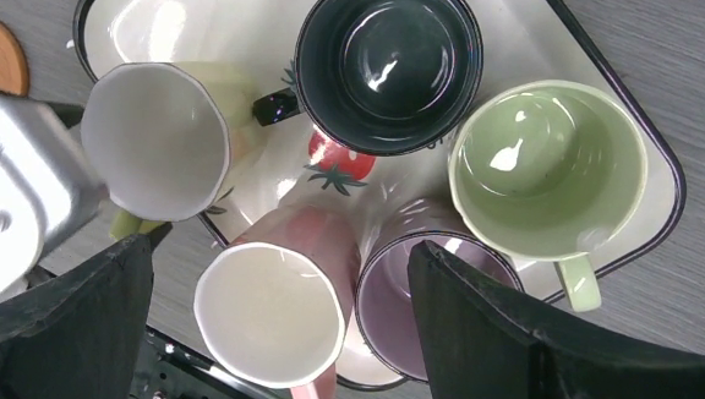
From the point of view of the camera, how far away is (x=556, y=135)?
335 mm

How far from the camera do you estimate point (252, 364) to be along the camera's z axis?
0.945 ft

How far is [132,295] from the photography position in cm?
12.6

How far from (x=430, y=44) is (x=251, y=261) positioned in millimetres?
171

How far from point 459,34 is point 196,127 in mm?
151

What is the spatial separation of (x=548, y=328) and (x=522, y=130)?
0.877ft

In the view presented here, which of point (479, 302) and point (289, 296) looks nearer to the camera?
point (479, 302)

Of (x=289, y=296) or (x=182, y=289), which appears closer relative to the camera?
(x=289, y=296)

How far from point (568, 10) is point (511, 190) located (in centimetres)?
10.9

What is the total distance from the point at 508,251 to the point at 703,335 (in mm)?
183

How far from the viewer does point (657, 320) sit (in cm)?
36.5

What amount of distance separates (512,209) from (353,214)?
10.5 cm

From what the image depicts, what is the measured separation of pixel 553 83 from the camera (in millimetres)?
249

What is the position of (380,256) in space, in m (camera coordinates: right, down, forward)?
(0.014, 0.030, 0.285)

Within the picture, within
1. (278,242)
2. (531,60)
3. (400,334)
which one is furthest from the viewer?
(531,60)

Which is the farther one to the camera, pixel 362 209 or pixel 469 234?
pixel 362 209

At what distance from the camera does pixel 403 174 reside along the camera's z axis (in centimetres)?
36.0

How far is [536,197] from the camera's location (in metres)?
0.342

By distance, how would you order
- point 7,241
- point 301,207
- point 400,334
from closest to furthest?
point 7,241 < point 400,334 < point 301,207

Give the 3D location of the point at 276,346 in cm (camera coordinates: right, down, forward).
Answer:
(-4.3, 8.1, 29.1)

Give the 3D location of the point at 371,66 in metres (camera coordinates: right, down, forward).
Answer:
(0.011, -0.085, 0.339)

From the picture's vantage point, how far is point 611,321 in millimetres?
369

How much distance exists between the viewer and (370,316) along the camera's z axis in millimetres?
298
